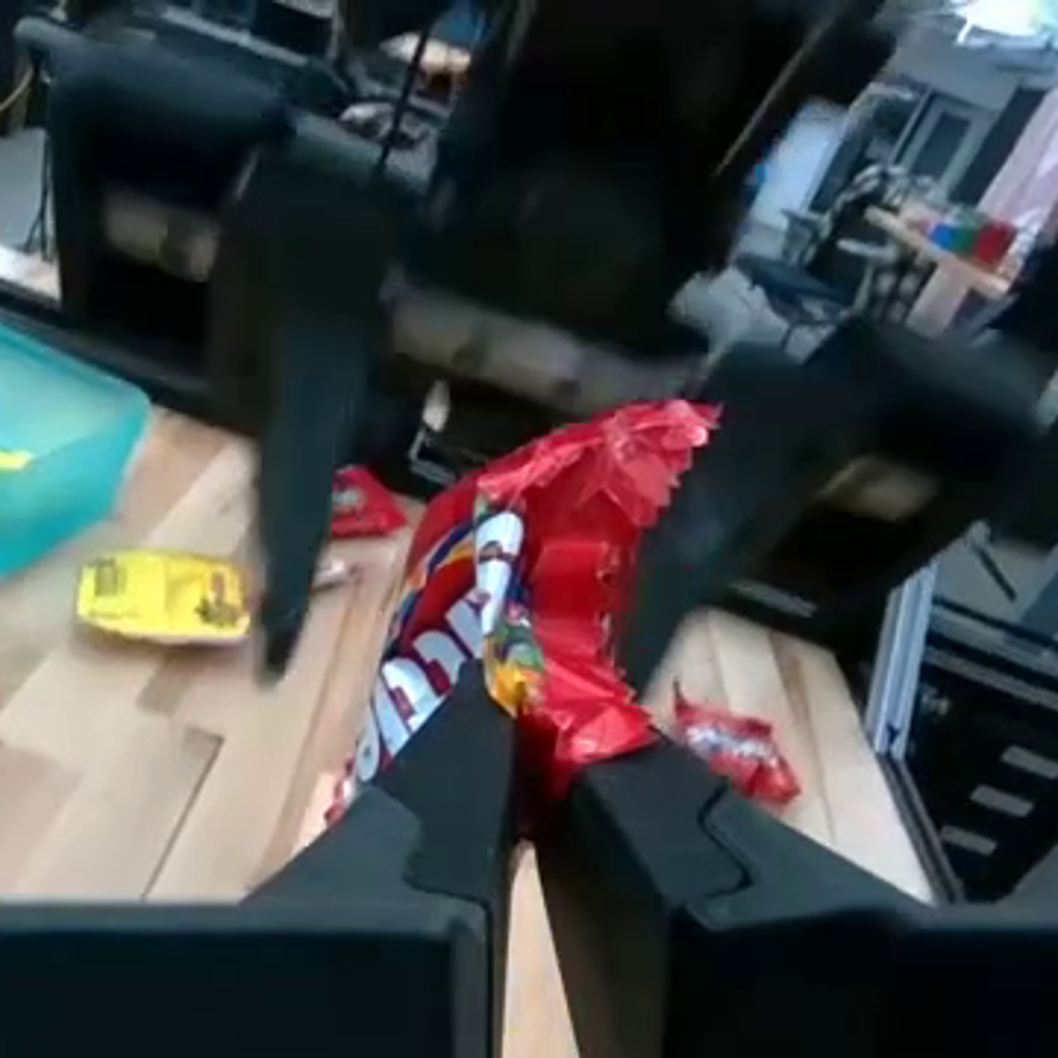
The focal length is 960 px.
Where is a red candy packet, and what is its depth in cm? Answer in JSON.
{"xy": [730, 739], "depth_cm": 50.6}
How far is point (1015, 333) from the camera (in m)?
0.56
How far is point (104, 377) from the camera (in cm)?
51.0
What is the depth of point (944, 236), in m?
2.54
